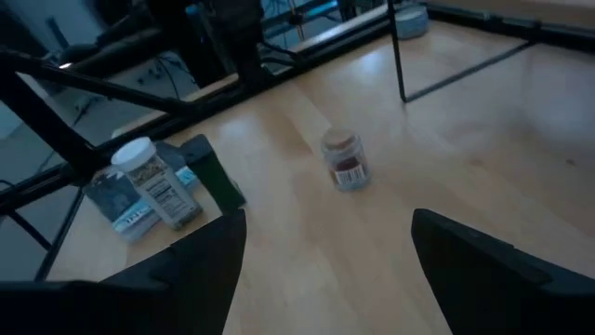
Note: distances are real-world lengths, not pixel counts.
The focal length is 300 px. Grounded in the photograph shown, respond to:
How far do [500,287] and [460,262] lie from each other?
13mm

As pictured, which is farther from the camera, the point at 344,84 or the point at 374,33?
the point at 374,33

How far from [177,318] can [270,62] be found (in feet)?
1.97

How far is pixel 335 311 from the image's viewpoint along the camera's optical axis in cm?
23.0

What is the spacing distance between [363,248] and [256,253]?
0.350ft

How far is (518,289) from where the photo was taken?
60 millimetres

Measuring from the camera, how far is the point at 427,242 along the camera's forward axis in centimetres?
9.4

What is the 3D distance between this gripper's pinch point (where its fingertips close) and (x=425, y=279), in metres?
0.16

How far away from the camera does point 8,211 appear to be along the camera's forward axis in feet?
1.88

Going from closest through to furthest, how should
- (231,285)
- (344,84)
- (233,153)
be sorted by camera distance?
(231,285) < (233,153) < (344,84)

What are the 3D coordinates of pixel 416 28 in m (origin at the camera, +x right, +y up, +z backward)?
(0.209, 0.250, -0.540)

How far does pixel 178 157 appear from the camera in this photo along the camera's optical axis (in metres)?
0.49

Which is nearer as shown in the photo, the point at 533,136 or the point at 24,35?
the point at 533,136

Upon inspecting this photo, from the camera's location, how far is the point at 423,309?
21.1 centimetres

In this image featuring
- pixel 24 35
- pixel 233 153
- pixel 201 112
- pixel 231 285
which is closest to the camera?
pixel 231 285

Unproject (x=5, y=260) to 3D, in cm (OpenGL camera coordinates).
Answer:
(-44.2, -13.9, -44.7)

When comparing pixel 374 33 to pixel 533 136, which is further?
pixel 374 33

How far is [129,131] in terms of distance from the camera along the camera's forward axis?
0.63 metres

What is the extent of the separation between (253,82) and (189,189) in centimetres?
26.3

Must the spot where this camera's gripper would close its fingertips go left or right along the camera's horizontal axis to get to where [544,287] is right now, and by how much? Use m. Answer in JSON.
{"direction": "right", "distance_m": 0.035}

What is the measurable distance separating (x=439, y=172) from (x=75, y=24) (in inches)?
151.76

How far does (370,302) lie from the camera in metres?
0.23

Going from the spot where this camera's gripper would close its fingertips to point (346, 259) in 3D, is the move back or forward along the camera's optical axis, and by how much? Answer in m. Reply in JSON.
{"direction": "forward", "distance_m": 0.152}

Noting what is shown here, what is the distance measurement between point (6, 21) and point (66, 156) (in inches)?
131.91

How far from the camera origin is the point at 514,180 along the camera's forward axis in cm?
26.3

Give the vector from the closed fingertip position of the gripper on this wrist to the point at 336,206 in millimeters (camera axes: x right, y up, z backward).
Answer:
(26, -21, -201)

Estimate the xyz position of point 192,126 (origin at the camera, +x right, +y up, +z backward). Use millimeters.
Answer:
(-210, 81, -588)
